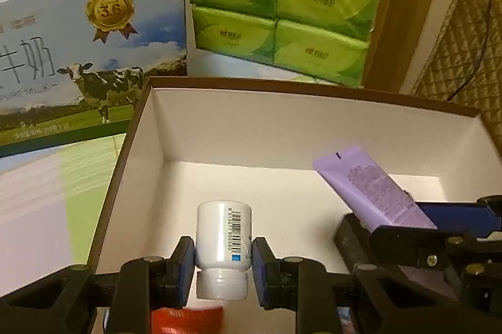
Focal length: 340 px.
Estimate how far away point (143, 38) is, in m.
0.315
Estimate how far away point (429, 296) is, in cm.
7.2
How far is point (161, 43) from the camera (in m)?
0.325
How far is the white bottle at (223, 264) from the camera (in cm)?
15.0
